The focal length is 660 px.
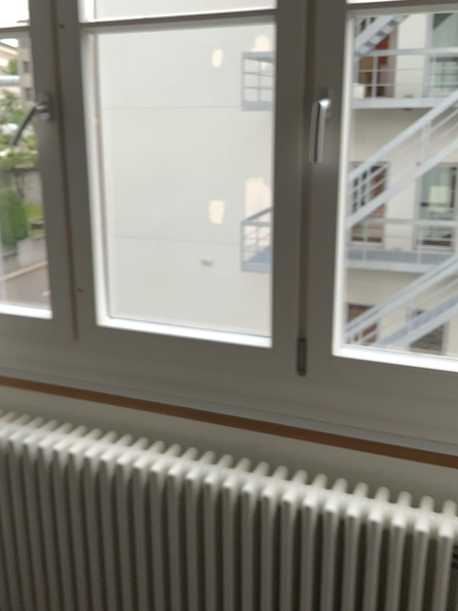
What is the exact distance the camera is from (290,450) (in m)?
1.59

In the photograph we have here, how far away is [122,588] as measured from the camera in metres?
1.74

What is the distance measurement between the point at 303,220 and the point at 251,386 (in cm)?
43

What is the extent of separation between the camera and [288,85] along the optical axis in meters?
1.36

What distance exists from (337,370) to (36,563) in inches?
39.6

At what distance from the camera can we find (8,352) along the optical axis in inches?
74.3

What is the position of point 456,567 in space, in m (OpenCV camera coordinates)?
(0.48, 0.55, 1.43)

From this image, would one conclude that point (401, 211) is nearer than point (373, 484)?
No

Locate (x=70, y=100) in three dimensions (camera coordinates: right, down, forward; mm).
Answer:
(-383, -493, 1561)

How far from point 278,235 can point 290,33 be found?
1.42 ft

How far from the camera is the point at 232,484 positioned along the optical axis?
59.8 inches

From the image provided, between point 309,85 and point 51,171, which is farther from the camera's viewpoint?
point 51,171

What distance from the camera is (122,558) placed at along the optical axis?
5.62 feet

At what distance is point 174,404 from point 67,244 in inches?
19.4

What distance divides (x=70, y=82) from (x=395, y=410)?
108 cm

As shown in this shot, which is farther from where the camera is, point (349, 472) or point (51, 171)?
point (51, 171)

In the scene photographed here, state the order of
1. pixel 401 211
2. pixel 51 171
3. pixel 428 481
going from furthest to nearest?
pixel 401 211 > pixel 51 171 > pixel 428 481

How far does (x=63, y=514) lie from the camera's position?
1744 millimetres

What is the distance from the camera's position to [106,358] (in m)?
1.76

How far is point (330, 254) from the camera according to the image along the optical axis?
144cm

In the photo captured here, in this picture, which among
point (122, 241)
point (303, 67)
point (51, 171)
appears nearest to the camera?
point (303, 67)

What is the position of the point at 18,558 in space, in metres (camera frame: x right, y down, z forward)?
(-0.59, 0.70, 1.85)

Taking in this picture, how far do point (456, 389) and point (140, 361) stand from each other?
0.77m
